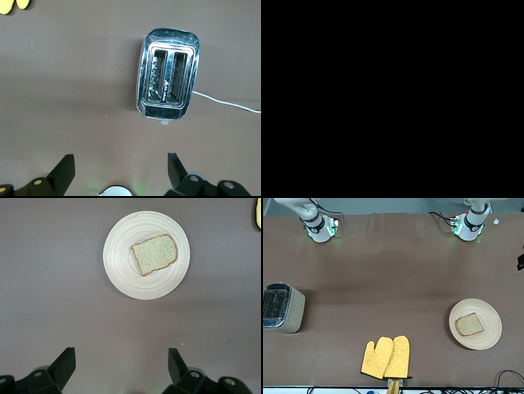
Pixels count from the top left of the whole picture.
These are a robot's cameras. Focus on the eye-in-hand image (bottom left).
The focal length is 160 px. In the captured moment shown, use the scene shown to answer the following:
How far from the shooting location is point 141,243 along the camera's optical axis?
0.556 meters

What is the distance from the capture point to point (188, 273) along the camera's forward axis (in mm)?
598

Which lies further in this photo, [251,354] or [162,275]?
[251,354]

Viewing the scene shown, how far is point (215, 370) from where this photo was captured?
0.661 m

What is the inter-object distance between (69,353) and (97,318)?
517mm

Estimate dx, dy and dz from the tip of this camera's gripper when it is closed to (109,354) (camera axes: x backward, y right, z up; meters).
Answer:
(-0.508, -0.083, -0.178)

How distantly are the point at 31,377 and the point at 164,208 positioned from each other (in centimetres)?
61.9

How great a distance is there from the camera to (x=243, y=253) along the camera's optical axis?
1.868 feet

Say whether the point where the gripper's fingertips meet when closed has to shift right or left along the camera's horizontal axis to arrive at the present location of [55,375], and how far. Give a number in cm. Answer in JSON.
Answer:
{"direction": "left", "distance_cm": 4.6}

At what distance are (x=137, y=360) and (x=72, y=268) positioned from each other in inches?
18.18

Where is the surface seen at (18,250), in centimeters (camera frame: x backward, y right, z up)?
(-60.9, -44.2, 18.5)

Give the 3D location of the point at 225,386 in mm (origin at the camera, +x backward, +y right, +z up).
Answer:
(-93, 55, -53)

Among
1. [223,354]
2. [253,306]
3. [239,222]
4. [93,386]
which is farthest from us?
[93,386]

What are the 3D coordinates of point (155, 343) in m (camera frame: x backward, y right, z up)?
(-0.653, 0.098, -0.189)

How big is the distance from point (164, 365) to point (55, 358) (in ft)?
1.565

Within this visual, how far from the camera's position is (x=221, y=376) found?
0.664m

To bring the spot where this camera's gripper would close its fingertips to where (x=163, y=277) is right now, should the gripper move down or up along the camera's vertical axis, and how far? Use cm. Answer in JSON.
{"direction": "up", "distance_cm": 13.8}

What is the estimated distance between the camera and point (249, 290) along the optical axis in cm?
58.9

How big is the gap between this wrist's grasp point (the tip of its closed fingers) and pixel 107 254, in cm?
46.8

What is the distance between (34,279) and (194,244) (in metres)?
0.633

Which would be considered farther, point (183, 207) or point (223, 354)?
point (223, 354)

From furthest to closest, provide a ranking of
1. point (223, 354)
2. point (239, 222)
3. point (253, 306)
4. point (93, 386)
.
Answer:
point (93, 386) → point (223, 354) → point (253, 306) → point (239, 222)

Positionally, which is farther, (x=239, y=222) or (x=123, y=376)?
(x=123, y=376)

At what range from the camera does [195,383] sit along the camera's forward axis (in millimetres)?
97

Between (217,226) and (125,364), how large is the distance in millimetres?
645

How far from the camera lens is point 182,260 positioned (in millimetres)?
550

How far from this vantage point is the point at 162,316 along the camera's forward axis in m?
0.632
